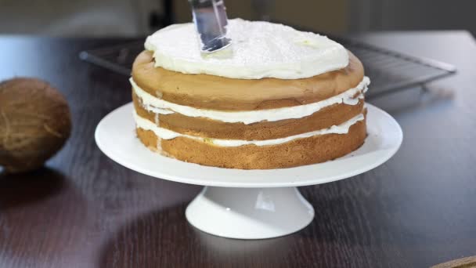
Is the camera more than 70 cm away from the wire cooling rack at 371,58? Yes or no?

yes

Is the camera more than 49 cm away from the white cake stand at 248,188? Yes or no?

yes

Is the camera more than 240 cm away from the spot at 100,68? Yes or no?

no

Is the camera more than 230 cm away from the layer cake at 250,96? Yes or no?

no

